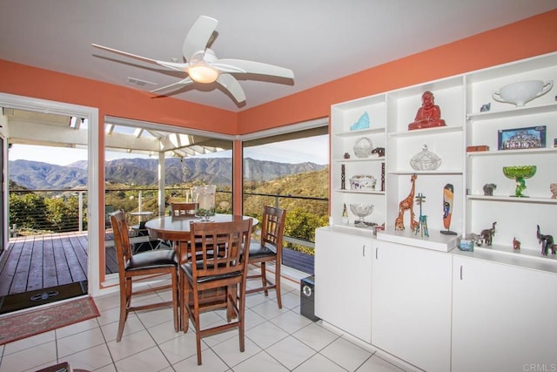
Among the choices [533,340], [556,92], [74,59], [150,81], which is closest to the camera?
[533,340]

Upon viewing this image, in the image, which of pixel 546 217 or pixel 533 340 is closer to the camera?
pixel 533 340

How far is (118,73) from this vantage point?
2.86m

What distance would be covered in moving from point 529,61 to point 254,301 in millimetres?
3260

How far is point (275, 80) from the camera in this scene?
308cm

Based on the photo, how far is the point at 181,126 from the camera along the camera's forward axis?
3799 mm

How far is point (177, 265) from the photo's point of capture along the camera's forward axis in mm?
2537

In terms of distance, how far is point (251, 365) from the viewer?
2.00 meters

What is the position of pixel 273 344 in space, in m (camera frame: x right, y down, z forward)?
(-0.04, 1.40, 2.28)

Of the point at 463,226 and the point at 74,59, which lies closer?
the point at 463,226

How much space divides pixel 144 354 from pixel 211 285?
795 millimetres

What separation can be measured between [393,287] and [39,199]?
6975 mm

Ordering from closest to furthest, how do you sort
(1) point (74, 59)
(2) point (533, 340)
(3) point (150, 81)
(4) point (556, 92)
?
(2) point (533, 340), (4) point (556, 92), (1) point (74, 59), (3) point (150, 81)

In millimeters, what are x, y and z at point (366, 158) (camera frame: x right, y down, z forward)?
(878, -277, 2553)

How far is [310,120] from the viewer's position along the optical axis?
11.1ft

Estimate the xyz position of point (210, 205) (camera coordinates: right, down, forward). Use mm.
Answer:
(-829, 232, 3117)

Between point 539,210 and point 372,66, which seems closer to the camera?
point 539,210

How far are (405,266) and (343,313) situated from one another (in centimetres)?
77

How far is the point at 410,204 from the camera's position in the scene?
2316 millimetres

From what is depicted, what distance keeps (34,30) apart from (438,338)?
385 cm

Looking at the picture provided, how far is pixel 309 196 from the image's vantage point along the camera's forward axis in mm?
3701

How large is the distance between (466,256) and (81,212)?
7.39 metres

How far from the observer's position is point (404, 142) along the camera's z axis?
2471 mm
